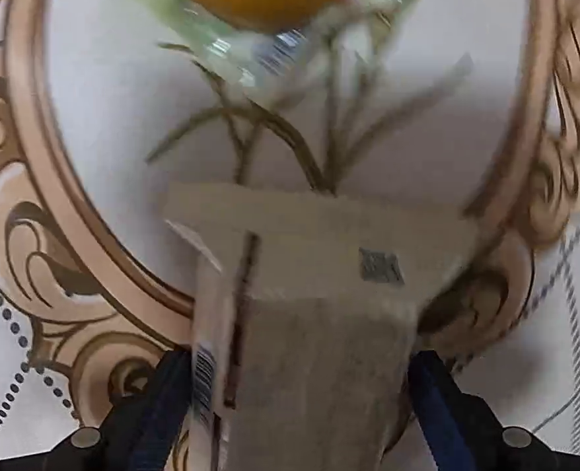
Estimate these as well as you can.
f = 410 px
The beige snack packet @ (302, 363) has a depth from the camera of 3 in.
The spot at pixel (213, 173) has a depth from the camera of 4 in.
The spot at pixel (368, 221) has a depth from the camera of 4 in.
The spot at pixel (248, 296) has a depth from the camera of 3 in.
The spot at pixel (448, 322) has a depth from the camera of 4 in.
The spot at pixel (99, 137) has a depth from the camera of 3 in.
